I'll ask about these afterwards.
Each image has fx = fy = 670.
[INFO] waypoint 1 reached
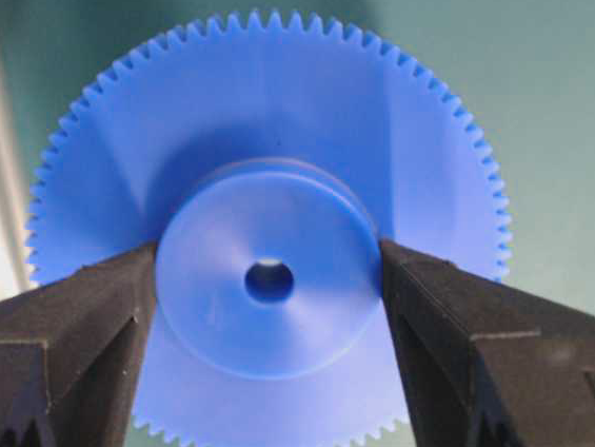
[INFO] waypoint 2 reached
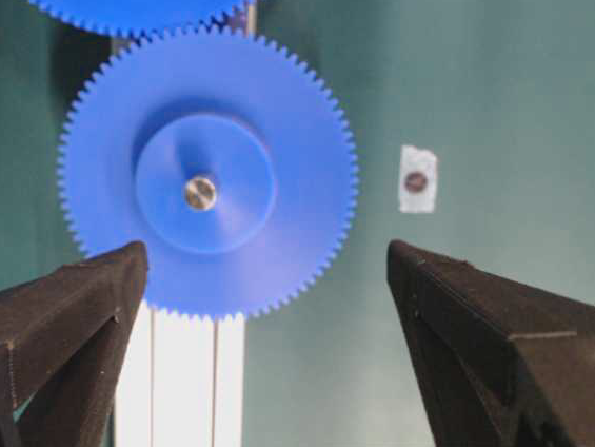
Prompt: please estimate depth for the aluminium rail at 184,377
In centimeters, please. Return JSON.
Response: {"value_cm": 33.3}

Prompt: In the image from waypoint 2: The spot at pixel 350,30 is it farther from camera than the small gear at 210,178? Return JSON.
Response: {"value": true}

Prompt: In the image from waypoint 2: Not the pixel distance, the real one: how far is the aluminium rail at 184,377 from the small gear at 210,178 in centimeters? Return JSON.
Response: {"value_cm": 12.3}

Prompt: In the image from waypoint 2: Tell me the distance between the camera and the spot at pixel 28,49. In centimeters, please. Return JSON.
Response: {"value_cm": 31.7}

